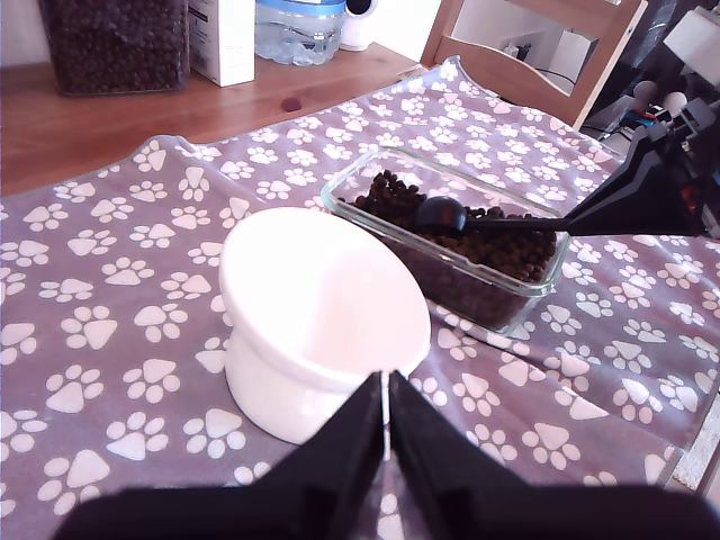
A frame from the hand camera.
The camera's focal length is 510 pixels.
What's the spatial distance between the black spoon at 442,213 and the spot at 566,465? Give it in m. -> 0.198 m.
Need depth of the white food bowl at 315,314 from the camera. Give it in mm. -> 319 mm.
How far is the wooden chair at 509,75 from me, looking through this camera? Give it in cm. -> 80.8 cm.
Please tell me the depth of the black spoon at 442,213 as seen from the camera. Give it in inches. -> 15.8 in.
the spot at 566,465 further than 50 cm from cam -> No.
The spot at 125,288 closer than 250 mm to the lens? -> No.
